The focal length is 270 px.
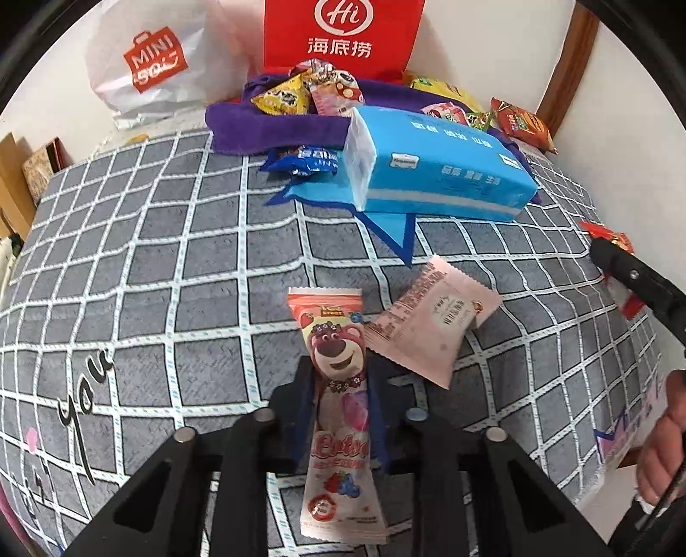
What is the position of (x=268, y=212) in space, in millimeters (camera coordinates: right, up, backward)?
(-53, 47, -180)

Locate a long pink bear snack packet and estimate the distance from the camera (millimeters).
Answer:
(339, 347), 110 millimeters

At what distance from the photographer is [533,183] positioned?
177 mm

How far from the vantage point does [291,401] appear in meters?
0.083

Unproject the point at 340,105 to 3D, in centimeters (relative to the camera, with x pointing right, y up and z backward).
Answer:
(-0.2, 18.4, -23.9)

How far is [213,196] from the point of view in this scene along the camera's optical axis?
7.26 inches

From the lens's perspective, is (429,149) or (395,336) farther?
(429,149)

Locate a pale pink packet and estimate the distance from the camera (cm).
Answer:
(434,317), 12.5 cm

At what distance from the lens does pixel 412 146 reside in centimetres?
15.6

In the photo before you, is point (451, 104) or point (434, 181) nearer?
point (434, 181)

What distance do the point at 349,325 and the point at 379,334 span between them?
1.9 cm

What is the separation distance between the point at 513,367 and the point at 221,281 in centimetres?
18.3

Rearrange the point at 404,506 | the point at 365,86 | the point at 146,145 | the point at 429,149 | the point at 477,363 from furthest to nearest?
the point at 365,86 → the point at 146,145 → the point at 429,149 → the point at 477,363 → the point at 404,506

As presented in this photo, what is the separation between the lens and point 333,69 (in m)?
0.261

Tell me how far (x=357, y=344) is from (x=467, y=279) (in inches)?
3.17

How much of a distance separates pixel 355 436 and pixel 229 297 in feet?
0.320

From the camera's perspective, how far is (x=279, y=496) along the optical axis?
86mm

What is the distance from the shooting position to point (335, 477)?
80 mm

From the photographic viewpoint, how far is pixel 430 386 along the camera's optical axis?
0.121 m

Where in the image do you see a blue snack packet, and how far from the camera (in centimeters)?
(305, 164), 18.8 centimeters
